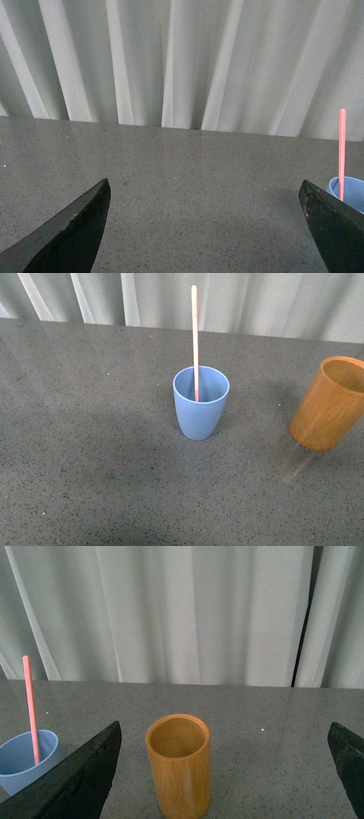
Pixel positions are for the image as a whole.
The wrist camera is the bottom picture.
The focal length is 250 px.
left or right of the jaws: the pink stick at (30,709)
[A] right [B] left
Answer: B
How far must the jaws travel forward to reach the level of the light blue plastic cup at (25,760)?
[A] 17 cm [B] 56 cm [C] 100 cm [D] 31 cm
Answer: A
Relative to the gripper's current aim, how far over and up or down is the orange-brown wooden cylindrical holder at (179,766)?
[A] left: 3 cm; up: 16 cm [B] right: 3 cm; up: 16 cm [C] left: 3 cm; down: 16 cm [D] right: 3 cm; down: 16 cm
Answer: C
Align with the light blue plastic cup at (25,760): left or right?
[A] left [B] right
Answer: A
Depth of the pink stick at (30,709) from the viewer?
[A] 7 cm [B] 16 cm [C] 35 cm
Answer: C
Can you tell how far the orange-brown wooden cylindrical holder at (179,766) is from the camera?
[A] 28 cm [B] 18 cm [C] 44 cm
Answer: A
